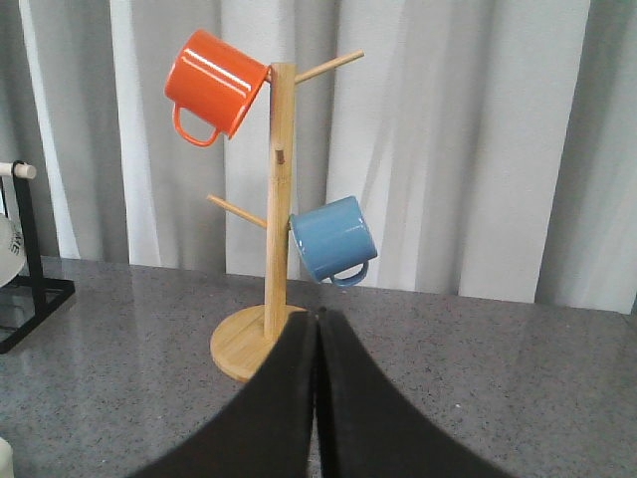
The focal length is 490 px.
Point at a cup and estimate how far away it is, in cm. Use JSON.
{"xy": [215, 82], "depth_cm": 41.3}
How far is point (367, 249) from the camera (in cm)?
46.7
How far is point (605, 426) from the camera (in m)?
0.45
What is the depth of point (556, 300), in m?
0.65
